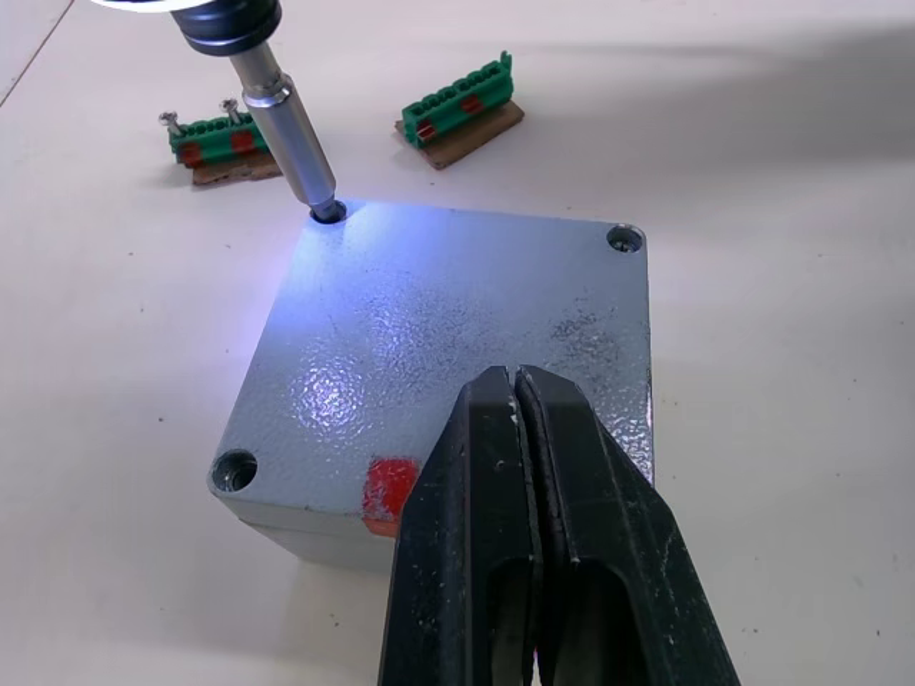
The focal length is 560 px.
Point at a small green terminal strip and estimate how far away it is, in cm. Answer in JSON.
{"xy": [488, 86], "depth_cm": 20.0}
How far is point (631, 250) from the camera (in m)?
0.12
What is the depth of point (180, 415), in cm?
16.7
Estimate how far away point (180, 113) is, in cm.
22.9
